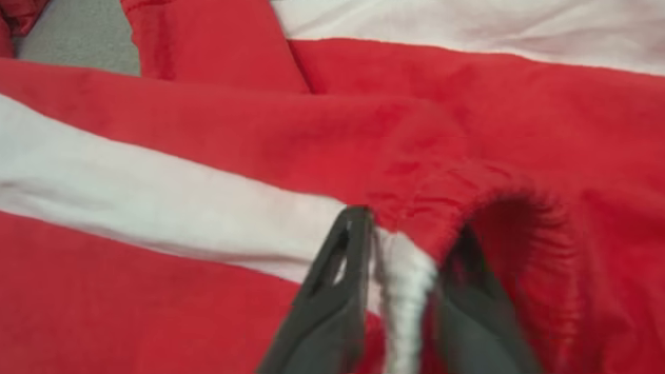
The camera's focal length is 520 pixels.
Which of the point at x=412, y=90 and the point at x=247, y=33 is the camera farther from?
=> point at x=247, y=33
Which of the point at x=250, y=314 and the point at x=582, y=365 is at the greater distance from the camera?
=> point at x=250, y=314
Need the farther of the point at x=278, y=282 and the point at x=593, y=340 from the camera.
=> point at x=278, y=282
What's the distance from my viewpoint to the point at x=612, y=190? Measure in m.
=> 0.098
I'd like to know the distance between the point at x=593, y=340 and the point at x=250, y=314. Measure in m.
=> 0.085
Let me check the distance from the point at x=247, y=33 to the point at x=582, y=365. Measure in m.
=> 0.151
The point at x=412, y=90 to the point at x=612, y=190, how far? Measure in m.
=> 0.064
